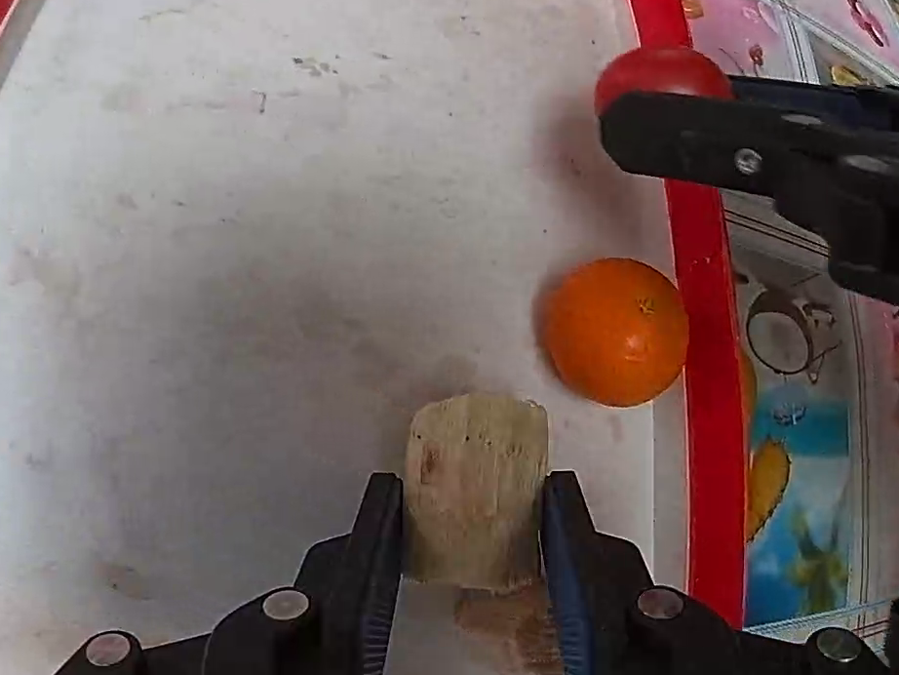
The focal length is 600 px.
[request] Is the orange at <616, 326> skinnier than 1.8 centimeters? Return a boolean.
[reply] false
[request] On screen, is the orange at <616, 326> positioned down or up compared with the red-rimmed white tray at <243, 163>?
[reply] down
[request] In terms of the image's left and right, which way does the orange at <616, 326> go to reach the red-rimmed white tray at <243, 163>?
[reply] left
